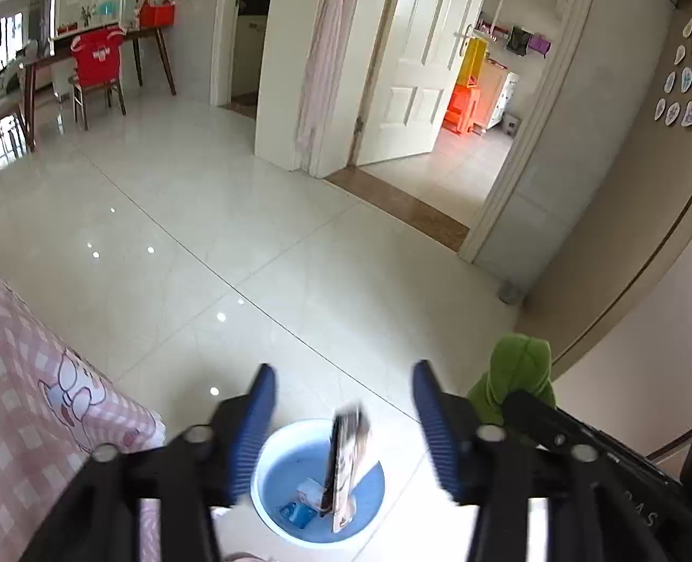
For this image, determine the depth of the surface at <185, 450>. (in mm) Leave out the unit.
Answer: 67
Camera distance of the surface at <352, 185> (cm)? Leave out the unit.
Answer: 163.3
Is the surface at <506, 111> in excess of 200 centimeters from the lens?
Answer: yes
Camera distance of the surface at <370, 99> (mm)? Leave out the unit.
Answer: 1490
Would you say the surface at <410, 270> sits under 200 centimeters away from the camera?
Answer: yes
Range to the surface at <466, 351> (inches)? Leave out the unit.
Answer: 41.1
